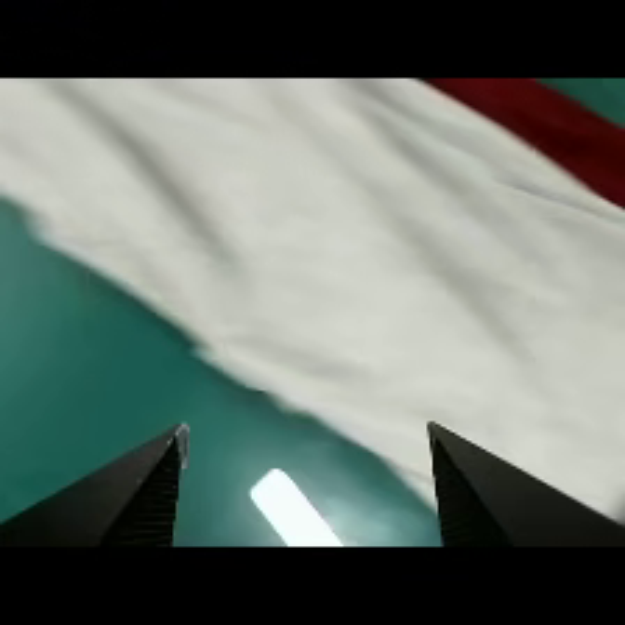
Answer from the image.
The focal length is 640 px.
Q: What's the depth of the spot at pixel (316, 191) in this frame? Tell me briefly.
A: Estimated at 40.6 centimeters.
Q: Please determine how far apart the spot at pixel (316, 191) and the spot at pixel (32, 520) are. Tell me briefly.
A: It's about 32.7 centimeters.
Q: Using depth, how far is the spot at pixel (503, 509) from the spot at pixel (467, 472)? Tell me briefly.
A: I get 1.7 centimeters.
Q: How far is the spot at pixel (166, 506) from where the picture was taken? Tell me briefly.
A: 15.1 centimeters, roughly.
Q: How far does the spot at pixel (294, 185) lie from the point of view of this shot? Tell me briefly.
A: Estimated at 41.0 centimeters.
Q: distance camera the spot at pixel (32, 520)
Tell me briefly.
A: I'd estimate 11.4 centimeters.
Q: Would the spot at pixel (138, 495) be more than 23 centimeters from the camera in this shot? True or false?
A: False
